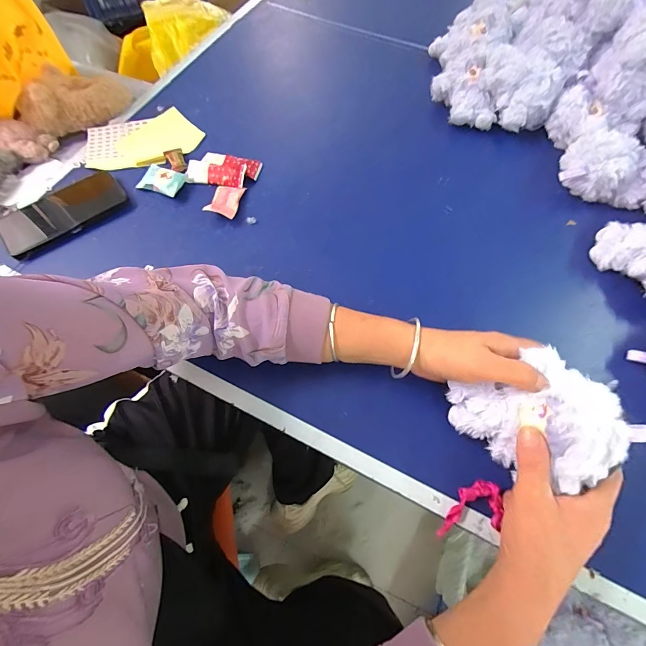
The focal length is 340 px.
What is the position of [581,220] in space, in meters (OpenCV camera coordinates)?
(0.370, -0.146, 0.492)

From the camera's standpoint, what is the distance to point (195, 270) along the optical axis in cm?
35.6

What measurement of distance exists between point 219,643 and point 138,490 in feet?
0.700

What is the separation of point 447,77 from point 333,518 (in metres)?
0.922

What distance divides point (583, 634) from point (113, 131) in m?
1.210

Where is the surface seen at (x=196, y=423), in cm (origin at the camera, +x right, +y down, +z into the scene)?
(-18.1, 14.5, 49.3)

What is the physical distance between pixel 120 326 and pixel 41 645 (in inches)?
7.61

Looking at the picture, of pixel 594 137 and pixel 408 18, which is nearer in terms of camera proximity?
pixel 594 137

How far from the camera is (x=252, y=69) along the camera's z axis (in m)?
0.629

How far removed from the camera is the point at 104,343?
0.833ft

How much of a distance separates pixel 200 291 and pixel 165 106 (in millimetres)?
437

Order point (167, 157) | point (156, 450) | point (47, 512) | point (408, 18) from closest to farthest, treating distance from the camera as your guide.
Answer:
point (47, 512), point (156, 450), point (167, 157), point (408, 18)

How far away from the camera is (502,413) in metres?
0.313

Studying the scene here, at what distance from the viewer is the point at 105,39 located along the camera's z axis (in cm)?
104.0

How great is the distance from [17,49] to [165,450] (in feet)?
2.108

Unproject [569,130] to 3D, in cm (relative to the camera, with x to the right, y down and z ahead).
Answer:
(37.5, -29.4, 52.3)

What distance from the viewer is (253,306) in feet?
1.139

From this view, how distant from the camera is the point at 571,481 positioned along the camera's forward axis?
0.271 meters

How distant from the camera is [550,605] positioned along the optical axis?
252 mm

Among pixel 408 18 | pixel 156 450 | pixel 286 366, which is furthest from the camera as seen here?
pixel 408 18

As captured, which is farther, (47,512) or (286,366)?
(286,366)

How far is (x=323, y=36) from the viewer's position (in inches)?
26.38

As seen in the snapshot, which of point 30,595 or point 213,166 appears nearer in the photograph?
point 30,595
